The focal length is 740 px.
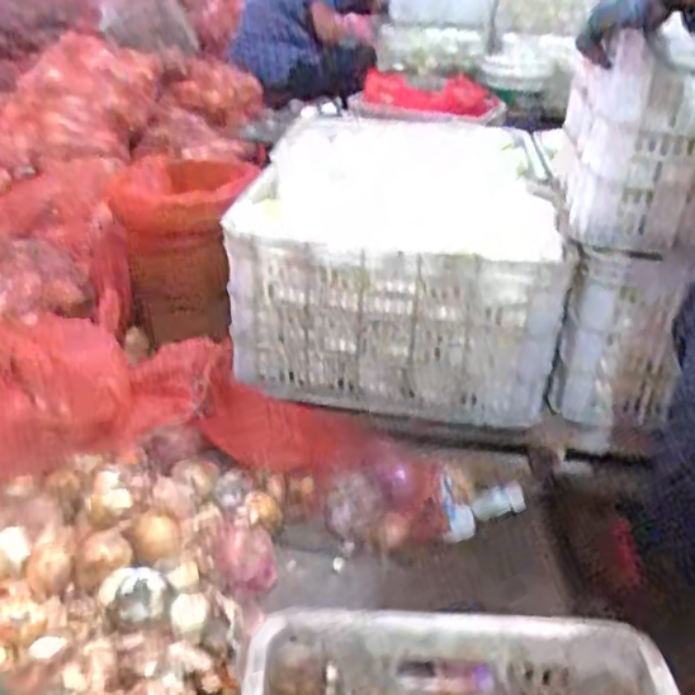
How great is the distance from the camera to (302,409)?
1.213 m

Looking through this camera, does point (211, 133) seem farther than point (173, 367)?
Yes

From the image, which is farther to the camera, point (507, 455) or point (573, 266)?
point (507, 455)

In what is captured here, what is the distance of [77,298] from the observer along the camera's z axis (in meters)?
1.470

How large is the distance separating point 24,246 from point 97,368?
0.329 meters

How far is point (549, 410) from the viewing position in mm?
1198

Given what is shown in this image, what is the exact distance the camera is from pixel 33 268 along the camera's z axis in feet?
4.290

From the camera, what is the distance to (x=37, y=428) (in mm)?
1122

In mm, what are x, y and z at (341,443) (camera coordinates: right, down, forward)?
(-9, 155, 1202)

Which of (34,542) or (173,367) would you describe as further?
(173,367)

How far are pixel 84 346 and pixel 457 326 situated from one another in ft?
1.928

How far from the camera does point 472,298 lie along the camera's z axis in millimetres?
1087

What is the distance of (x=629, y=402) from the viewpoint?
3.738 ft

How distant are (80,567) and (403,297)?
22.86 inches

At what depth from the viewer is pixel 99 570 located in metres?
0.993

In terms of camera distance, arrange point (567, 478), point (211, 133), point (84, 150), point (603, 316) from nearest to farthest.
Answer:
point (603, 316), point (567, 478), point (84, 150), point (211, 133)

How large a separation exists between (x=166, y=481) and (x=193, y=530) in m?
0.108

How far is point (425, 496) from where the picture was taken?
3.929 ft

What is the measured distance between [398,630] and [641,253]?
63.5 cm

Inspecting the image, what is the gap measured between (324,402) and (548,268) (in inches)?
16.36

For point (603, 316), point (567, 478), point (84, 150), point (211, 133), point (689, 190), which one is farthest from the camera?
point (211, 133)

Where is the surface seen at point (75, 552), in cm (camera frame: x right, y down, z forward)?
(-36.7, 27.6, 100.1)

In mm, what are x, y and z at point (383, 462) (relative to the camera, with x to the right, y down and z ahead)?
(58, 184, 1190)
